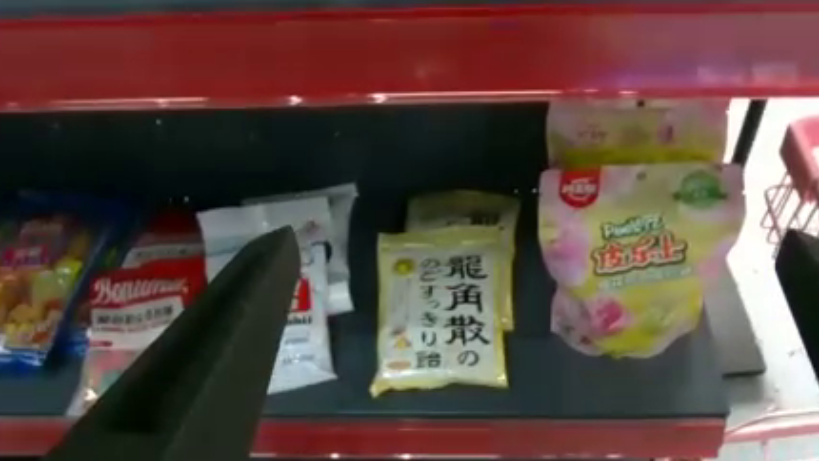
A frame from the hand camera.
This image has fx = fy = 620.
Edge to edge, how wide is the yellow packet at (440,347)?
12.2 centimeters.
depth from camera for the yellow packet at (440,347)
61.8 centimeters.
